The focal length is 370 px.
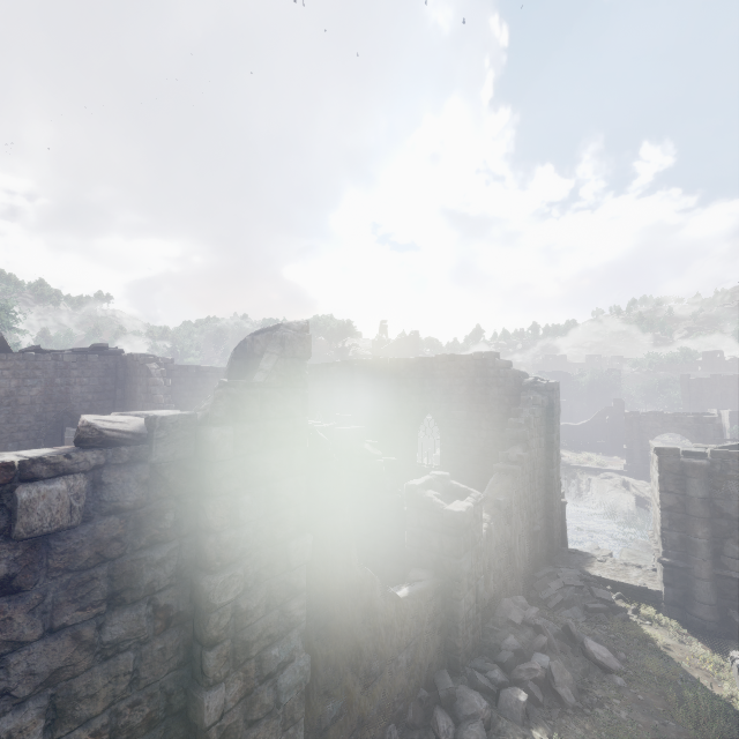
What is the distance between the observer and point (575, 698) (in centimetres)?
789

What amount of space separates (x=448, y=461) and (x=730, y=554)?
10244mm

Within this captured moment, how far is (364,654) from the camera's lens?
5777 millimetres

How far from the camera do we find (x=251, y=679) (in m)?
3.91

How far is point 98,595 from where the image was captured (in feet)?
10.3

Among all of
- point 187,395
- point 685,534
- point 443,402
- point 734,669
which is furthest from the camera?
point 187,395

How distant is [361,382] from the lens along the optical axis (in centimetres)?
2164

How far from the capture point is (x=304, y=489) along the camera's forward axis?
462 cm

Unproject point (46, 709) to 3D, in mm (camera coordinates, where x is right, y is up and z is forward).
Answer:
(-2504, -2639, 2867)

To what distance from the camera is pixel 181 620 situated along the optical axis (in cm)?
366

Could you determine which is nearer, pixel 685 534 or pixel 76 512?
pixel 76 512

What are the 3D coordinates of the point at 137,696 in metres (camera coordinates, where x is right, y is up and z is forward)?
(-2.10, -2.96, 3.34)

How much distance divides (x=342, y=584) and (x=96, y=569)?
11.0 feet

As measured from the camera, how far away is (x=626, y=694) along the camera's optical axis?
8.21 metres

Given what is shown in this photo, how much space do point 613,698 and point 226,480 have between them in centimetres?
992

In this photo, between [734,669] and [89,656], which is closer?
[89,656]

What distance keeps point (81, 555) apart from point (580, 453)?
173 ft

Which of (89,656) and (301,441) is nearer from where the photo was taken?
(89,656)

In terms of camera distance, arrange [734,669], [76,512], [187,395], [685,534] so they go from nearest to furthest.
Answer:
[76,512] → [734,669] → [685,534] → [187,395]

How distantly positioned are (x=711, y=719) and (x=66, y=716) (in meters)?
11.2

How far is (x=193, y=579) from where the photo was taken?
3.71 m

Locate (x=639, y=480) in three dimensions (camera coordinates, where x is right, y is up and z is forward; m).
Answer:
(24.88, -10.28, 34.09)

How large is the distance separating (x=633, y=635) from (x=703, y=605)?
3.15m
